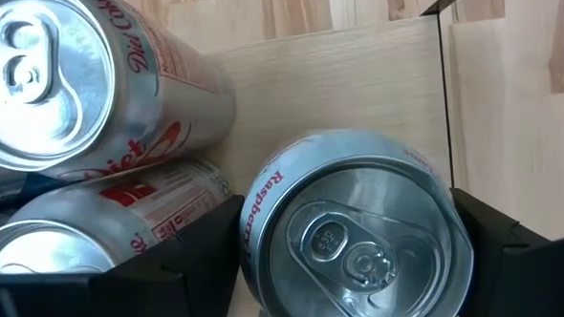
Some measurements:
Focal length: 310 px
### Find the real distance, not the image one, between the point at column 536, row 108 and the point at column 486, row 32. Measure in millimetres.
Straight line: 72 millimetres.

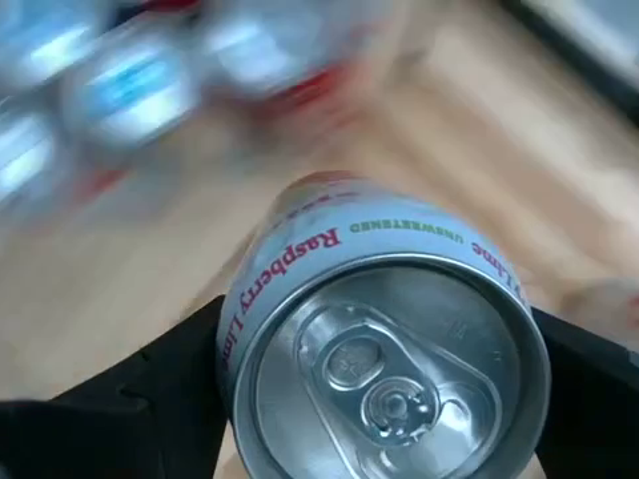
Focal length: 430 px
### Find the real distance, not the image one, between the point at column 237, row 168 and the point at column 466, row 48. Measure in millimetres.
Straight line: 208 millimetres.

